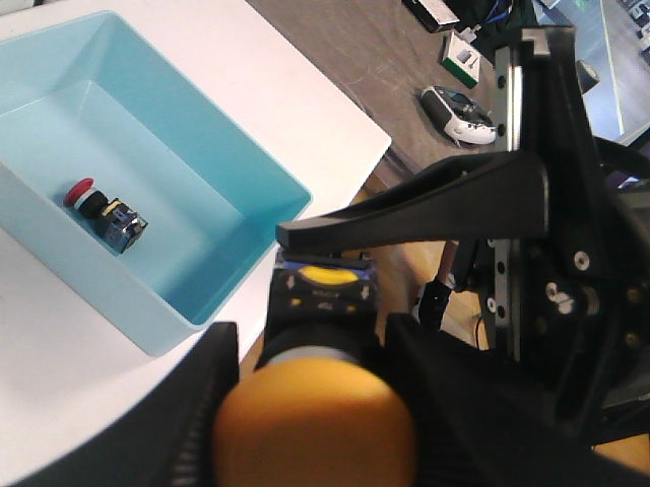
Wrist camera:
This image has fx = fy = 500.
depth of the spot at pixel x=48, y=250
Approximately 45.5 cm
How far into the scene is the spot at pixel x=526, y=211, counting from the camera?
Approximately 14.1 cm
Which sits in front relative to the camera, the spot at pixel x=277, y=208 or the spot at pixel x=511, y=95?
The spot at pixel x=511, y=95
How much further from the camera does the spot at pixel x=425, y=37 appear to be than the spot at pixel x=108, y=219?
Approximately 87.6 cm
In this photo, does the spot at pixel x=513, y=327 lie less than 7.9 cm from the point the shot was taken from?
Nope
What's the spatial distance between the spot at pixel x=511, y=95 and the spot at pixel x=425, y=37?
Approximately 132.9 cm
